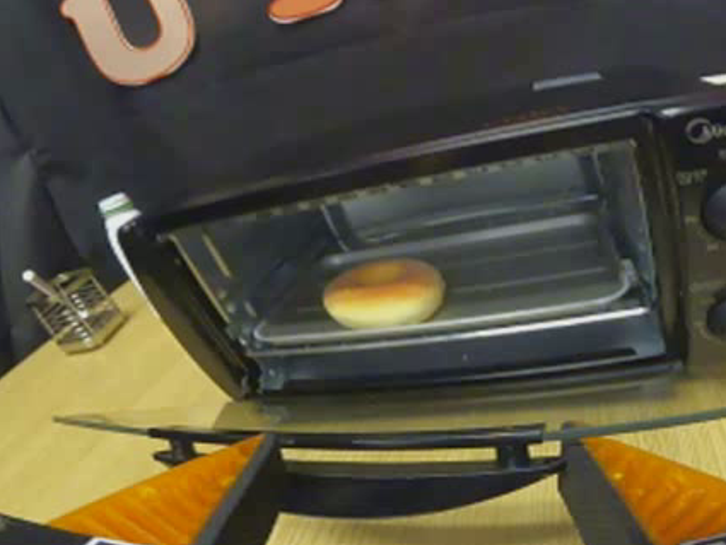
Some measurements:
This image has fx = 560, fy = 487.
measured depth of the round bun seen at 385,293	34.6 centimeters.
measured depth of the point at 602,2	62.0 centimeters.
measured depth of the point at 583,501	12.2 centimeters.
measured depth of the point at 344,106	81.9 centimeters.
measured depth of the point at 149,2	80.8 centimeters.
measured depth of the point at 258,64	81.9 centimeters.
